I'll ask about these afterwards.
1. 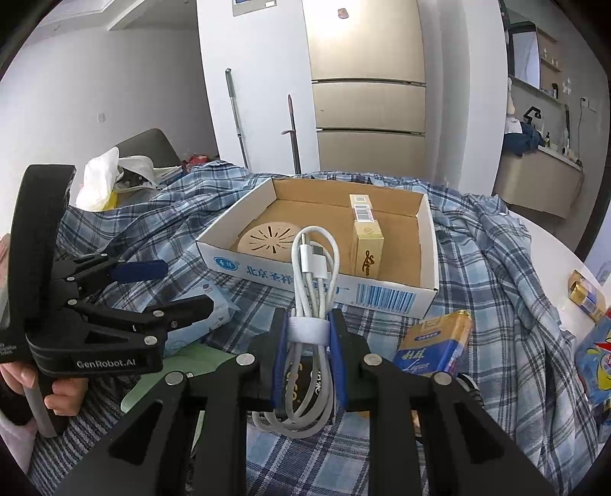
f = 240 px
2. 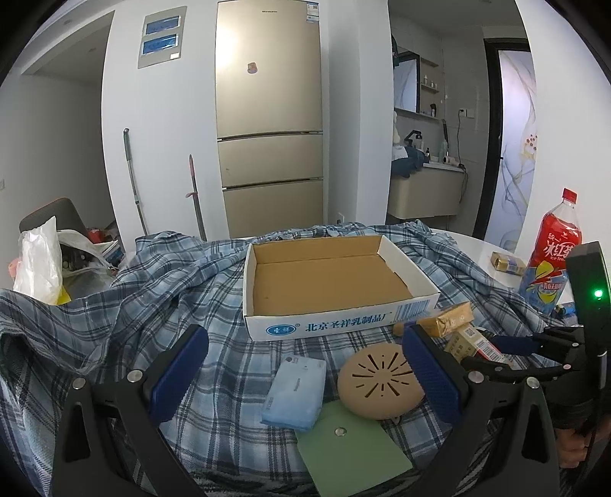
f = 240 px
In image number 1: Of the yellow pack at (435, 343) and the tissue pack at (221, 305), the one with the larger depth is the tissue pack.
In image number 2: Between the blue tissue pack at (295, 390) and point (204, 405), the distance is 3.6 in.
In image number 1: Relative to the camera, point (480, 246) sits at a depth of 9.4 in.
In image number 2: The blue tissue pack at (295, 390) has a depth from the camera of 6.8 in.
